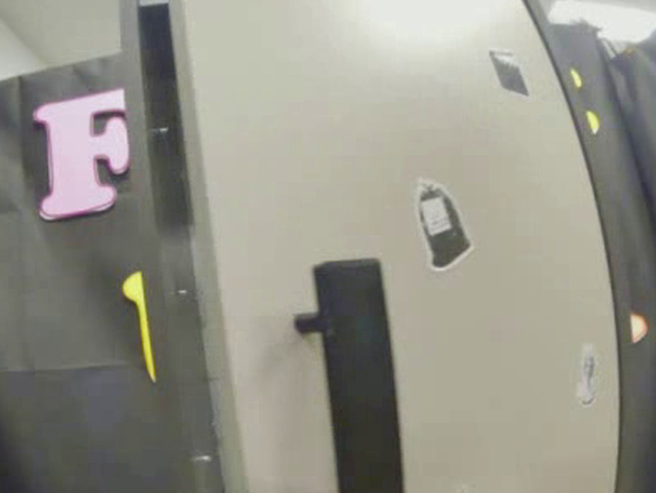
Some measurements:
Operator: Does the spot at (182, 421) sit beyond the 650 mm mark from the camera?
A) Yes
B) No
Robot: B
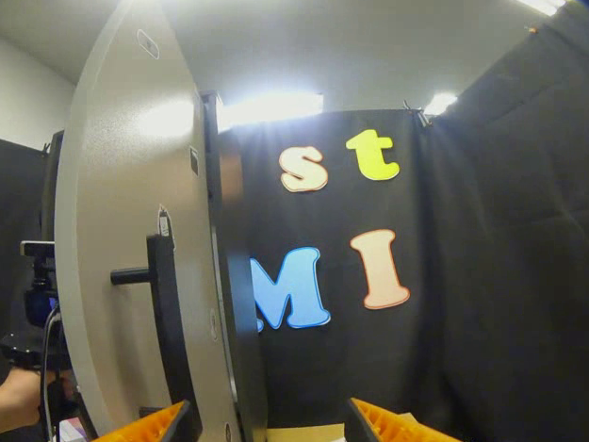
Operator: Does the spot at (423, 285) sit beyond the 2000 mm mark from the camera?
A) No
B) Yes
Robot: A
